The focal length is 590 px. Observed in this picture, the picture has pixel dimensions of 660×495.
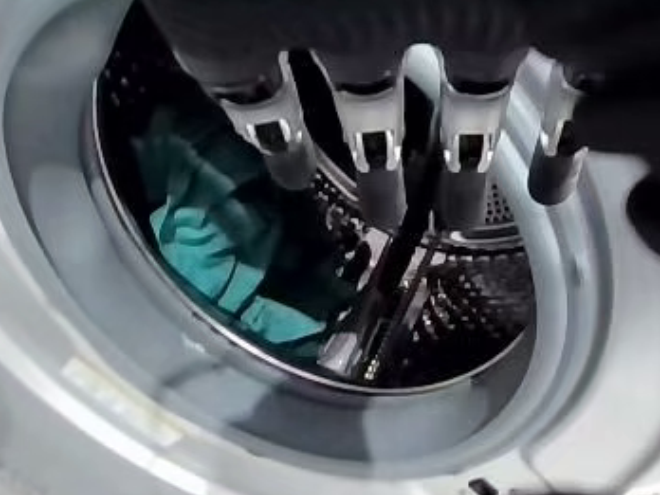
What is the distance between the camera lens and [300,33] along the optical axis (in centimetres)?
9.1

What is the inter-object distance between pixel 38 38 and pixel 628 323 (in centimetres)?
32.8

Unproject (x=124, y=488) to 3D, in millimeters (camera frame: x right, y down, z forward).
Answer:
(-186, 223, 573)

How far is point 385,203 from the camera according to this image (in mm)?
192

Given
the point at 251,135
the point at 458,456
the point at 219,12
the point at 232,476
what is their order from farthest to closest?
1. the point at 232,476
2. the point at 458,456
3. the point at 251,135
4. the point at 219,12

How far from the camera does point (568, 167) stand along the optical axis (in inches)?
6.45

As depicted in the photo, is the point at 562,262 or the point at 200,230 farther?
the point at 200,230

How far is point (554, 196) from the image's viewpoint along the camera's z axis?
0.605 feet

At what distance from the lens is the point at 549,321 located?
11.40 inches

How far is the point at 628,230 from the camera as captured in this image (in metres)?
0.251

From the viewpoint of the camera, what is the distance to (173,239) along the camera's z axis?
0.489m

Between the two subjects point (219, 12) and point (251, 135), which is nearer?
point (219, 12)

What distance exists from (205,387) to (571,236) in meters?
0.345

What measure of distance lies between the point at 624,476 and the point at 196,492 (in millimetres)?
369

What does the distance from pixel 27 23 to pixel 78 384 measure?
0.298 meters

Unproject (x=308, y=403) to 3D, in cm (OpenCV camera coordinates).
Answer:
(-1.8, 12.9, 49.0)

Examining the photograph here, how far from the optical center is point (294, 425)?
1.596 feet
